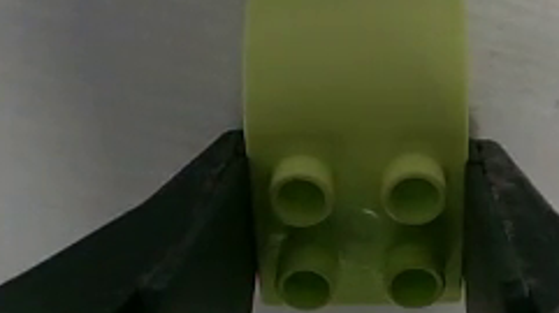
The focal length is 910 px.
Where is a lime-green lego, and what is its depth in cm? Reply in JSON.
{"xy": [353, 63], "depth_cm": 12.9}
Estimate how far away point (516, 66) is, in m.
0.148
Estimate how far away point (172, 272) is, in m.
0.088
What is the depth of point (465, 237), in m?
0.123
